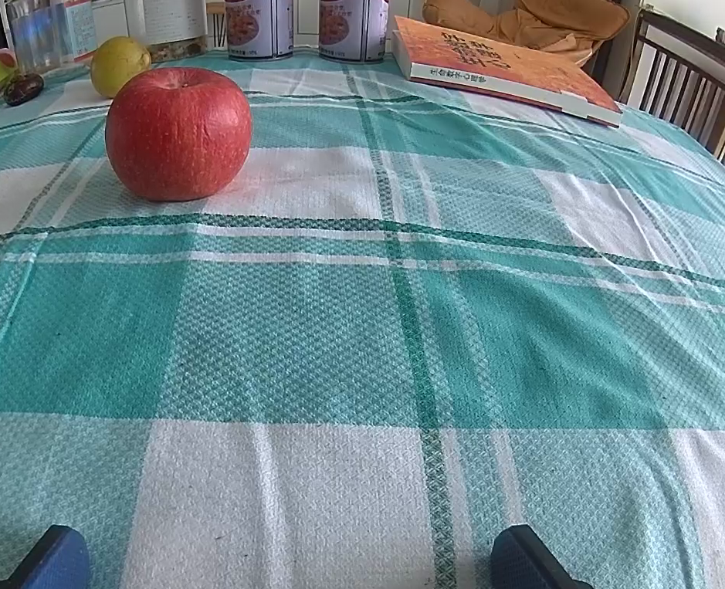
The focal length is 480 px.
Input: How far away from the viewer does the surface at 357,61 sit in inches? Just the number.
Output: 16.2
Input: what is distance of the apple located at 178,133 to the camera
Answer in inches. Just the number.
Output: 6.8
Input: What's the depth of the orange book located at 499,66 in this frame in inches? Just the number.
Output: 15.2
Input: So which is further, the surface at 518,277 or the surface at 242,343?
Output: surface at 518,277
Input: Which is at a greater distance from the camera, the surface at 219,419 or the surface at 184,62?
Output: surface at 184,62
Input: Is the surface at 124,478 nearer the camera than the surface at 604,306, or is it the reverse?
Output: surface at 124,478
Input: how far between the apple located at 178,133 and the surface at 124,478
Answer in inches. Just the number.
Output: 5.2
